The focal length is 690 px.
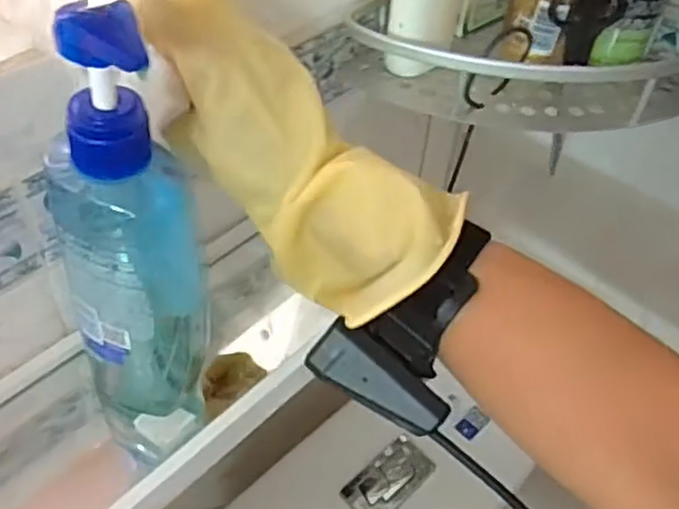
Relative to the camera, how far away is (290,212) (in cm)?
33.1

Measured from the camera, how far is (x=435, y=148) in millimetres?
716

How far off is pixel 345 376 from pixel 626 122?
0.30 m

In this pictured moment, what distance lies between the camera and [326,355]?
1.109ft

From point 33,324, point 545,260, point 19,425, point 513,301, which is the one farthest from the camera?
point 545,260

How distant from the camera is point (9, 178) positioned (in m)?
0.36

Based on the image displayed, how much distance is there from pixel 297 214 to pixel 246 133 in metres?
0.05

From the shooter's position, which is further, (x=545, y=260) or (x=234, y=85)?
(x=545, y=260)

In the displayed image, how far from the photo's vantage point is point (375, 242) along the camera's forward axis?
0.33 m

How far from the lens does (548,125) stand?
52.4 centimetres

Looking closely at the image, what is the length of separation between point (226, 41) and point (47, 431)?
0.36 m

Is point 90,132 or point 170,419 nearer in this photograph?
point 90,132

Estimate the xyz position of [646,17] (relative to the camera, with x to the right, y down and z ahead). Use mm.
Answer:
(226, -175, 504)

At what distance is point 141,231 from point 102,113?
79 millimetres

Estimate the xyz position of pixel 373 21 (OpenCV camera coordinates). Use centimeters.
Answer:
(2.6, -18.1, 52.5)

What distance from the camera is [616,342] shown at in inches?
12.12

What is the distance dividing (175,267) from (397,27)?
24.3 cm

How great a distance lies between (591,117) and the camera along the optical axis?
0.51 meters

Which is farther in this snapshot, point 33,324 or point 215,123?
point 33,324

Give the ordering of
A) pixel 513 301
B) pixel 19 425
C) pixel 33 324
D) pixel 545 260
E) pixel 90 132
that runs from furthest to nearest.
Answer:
pixel 545 260
pixel 19 425
pixel 33 324
pixel 513 301
pixel 90 132

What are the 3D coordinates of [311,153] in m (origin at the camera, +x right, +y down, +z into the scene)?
(-0.014, -0.051, 0.340)

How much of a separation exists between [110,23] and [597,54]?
416 millimetres

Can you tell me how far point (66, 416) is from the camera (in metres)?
0.54
